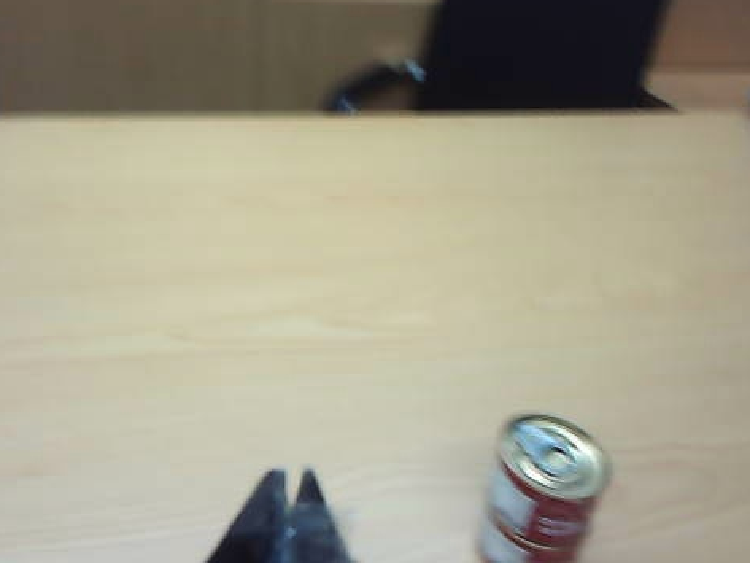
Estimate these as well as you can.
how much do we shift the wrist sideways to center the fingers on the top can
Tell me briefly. Approximately 10.2 cm to the right.
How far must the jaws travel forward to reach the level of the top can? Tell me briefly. 19.8 cm in the pointing direction.
